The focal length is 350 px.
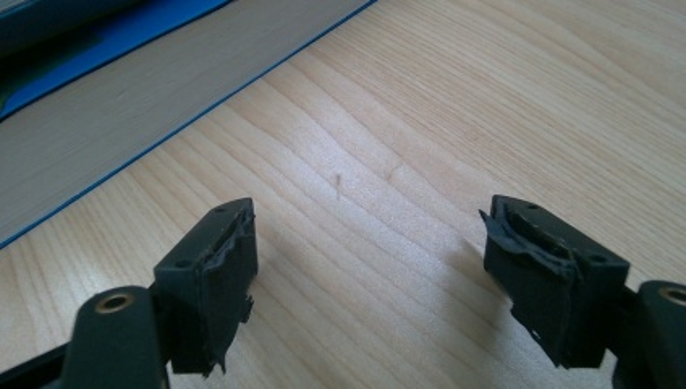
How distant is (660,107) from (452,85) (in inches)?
3.20

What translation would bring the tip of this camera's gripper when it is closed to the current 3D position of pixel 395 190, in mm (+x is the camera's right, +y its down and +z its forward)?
(9, -10, 6)

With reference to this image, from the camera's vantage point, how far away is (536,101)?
0.455 ft

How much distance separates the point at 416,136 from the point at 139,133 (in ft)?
0.318

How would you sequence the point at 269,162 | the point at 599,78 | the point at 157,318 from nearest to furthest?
the point at 157,318 < the point at 269,162 < the point at 599,78

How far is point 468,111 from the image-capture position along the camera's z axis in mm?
136

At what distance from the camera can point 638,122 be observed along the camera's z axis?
0.133m

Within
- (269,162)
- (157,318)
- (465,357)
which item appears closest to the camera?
(157,318)

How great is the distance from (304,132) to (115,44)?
0.207ft

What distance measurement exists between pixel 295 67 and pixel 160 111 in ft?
0.186

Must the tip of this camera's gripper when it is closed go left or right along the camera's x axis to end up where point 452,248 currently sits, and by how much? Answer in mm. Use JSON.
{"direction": "right", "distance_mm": 25}

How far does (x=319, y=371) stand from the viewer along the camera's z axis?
9.1cm

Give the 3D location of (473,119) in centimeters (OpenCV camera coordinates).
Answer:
(5.0, -2.9, 13.4)

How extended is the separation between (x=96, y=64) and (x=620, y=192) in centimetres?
16.8

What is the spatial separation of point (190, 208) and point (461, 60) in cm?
12.4

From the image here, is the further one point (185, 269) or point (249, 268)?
point (249, 268)

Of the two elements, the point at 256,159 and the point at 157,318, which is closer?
the point at 157,318

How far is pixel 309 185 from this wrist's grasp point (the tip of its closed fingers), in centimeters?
2.4

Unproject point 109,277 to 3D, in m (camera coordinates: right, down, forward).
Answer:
(-0.068, 0.024, 0.103)

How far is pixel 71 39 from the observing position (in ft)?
0.335

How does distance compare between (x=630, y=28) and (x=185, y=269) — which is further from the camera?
(x=630, y=28)

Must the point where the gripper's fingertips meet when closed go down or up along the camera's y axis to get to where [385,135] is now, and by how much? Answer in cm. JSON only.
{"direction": "up", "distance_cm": 3.0}

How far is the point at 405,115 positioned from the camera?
0.135 m

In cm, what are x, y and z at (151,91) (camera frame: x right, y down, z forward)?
(-6.2, -3.4, 11.3)

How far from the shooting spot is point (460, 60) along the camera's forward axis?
0.493ft

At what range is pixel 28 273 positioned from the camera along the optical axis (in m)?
0.103

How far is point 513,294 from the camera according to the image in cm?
8.0
